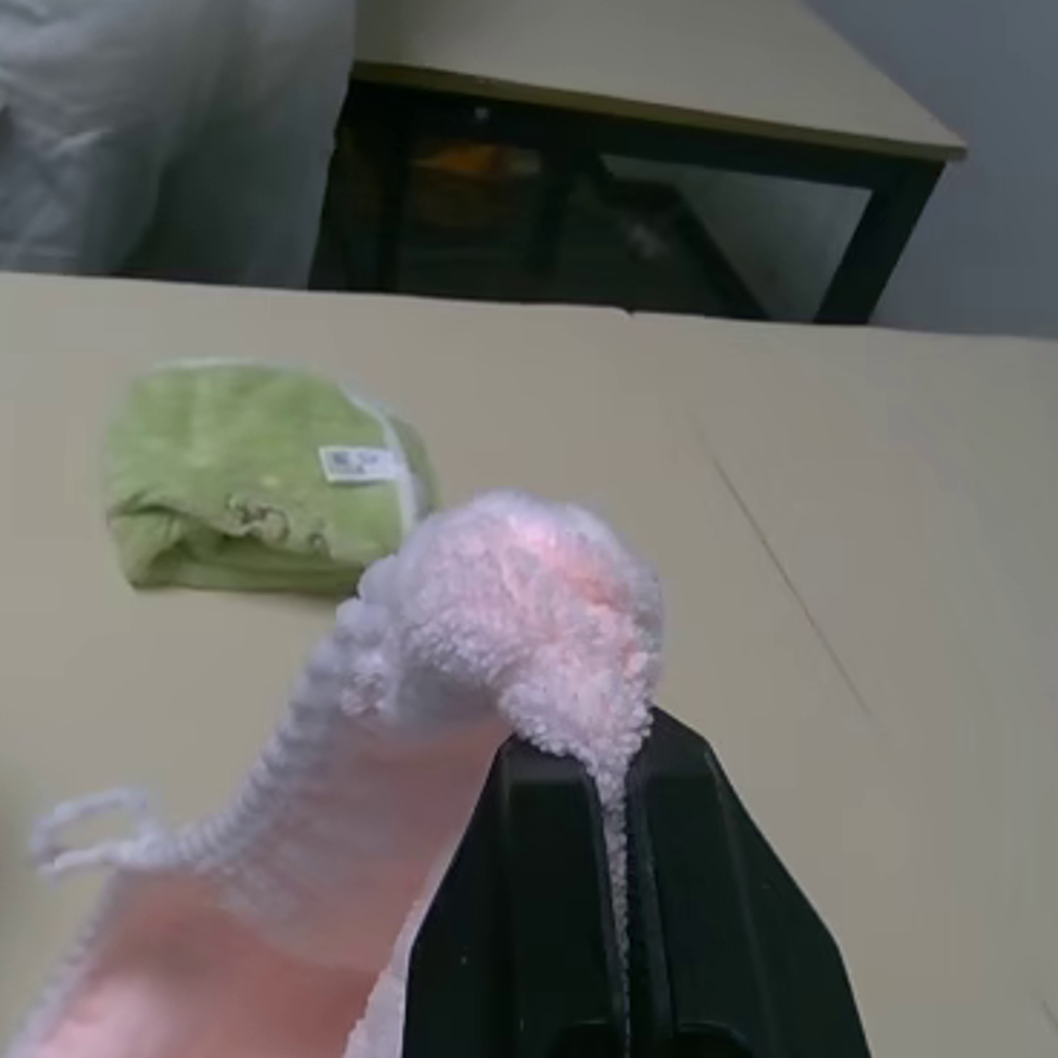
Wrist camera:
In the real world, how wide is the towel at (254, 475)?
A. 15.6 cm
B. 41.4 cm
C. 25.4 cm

A

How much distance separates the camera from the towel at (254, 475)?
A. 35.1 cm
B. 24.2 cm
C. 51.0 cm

C

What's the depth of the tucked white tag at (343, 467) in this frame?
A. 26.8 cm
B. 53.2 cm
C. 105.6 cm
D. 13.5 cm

B

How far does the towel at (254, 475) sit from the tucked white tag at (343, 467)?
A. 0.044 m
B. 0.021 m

A

